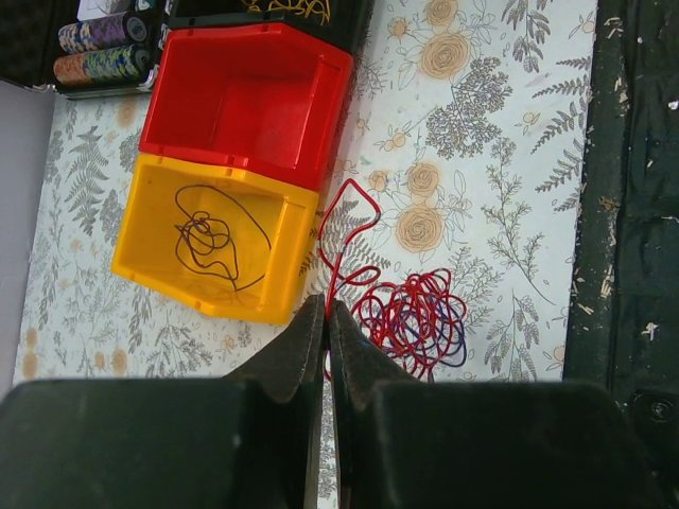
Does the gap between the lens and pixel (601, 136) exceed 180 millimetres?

Yep.

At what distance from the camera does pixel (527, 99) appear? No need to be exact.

311 millimetres.

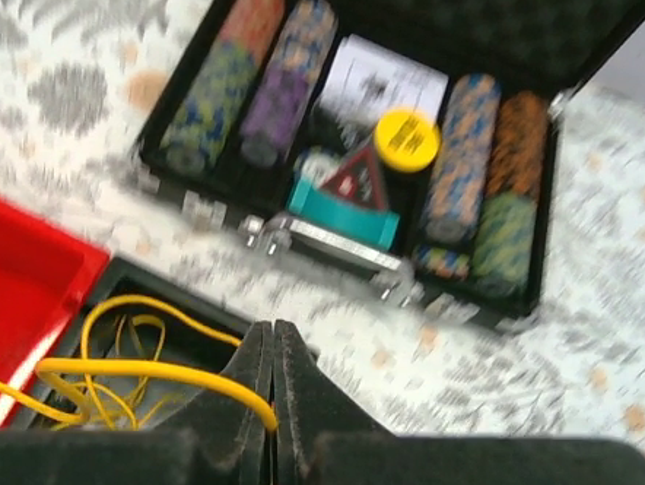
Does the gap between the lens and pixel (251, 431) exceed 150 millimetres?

Nope.

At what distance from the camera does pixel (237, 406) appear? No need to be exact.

89 millimetres.

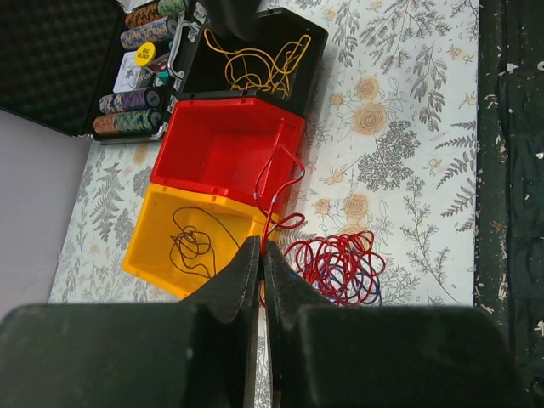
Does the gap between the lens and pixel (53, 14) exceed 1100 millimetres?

Nope.

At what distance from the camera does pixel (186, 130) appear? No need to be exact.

471 millimetres.

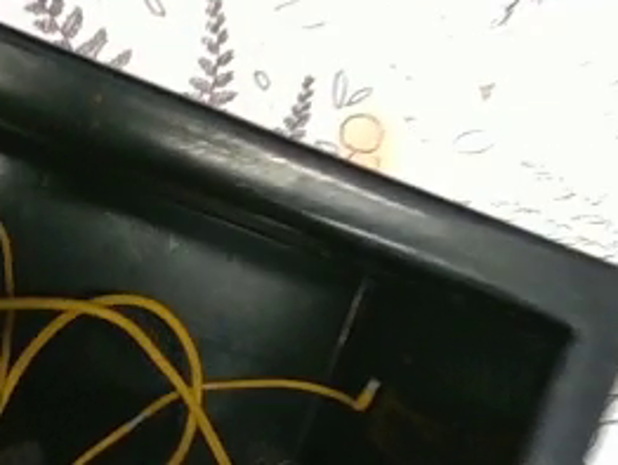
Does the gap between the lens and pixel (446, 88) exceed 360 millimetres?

Nope.

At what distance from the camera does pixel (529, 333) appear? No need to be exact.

135 millimetres.

